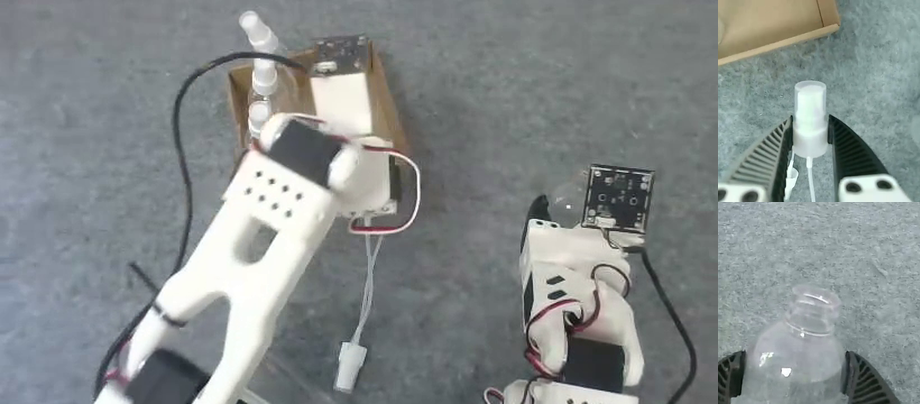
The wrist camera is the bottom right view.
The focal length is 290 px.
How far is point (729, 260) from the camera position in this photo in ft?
0.911

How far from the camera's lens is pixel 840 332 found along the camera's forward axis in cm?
24.6

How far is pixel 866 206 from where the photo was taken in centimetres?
33.2

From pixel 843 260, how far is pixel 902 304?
68 millimetres

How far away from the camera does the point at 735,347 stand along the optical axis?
0.231 m

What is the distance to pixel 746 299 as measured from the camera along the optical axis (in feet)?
0.840

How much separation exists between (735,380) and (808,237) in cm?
21.2

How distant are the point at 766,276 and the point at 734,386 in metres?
0.168

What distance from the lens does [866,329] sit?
25.0 cm

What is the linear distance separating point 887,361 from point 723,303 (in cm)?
14.7

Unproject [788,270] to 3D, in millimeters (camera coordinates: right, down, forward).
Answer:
(-29, -31, 276)

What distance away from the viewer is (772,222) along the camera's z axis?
30.9 cm

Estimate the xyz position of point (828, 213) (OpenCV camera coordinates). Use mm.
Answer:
(10, -97, 322)

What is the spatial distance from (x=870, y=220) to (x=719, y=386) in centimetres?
26.3

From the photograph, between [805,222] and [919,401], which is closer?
[919,401]

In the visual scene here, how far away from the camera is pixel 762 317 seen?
0.813 feet

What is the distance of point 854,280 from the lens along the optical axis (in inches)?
10.87

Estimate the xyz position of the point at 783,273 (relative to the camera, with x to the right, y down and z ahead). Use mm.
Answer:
(-34, -28, 274)

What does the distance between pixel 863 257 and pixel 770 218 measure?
0.109 metres
